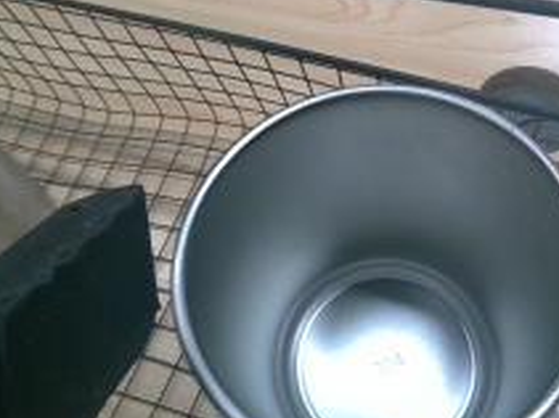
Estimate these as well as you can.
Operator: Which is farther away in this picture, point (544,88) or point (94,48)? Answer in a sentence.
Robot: Point (94,48) is more distant.
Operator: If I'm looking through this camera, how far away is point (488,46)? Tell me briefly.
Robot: 27.1 cm or so.
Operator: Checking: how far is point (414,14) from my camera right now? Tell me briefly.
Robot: Roughly 29.0 cm from the viewpoint.
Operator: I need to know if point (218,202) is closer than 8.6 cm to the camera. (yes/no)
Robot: no
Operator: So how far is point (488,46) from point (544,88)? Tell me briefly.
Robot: About 3.7 cm.
